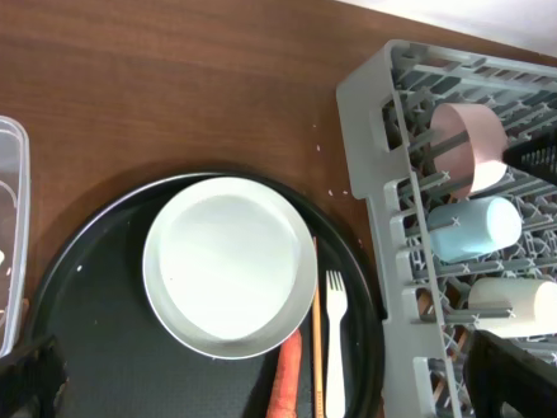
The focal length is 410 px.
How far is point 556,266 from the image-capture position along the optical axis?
1.895ft

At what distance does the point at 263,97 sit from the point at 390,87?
0.502 ft

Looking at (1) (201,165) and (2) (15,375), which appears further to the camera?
(1) (201,165)

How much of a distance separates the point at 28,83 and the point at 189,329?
29.9 cm

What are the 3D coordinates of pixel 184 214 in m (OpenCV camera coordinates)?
(-0.099, 0.005, 0.431)

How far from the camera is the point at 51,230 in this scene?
15.17 inches

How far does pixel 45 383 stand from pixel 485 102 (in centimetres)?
69.1

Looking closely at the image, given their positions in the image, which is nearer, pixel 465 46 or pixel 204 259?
pixel 204 259

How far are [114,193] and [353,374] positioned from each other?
32.5 cm

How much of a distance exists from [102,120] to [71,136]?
1.41 inches

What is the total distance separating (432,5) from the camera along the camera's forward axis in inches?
24.90

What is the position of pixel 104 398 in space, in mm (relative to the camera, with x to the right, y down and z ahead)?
(-157, 171, 366)

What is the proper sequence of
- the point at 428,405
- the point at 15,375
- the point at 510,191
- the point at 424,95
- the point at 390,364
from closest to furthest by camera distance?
the point at 15,375 < the point at 428,405 < the point at 390,364 < the point at 424,95 < the point at 510,191

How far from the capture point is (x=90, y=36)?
1.479 feet

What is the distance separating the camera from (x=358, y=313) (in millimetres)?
481

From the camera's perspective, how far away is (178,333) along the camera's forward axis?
0.39 metres

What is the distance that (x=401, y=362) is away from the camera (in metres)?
0.45

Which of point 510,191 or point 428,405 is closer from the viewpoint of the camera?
point 428,405

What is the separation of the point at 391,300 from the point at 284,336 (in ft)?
0.42

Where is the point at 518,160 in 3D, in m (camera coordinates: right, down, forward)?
(0.253, -0.051, 0.438)

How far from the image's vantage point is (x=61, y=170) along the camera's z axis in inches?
15.85

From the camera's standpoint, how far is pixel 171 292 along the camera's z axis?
41.0 cm

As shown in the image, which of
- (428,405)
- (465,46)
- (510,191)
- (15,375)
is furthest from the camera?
(465,46)
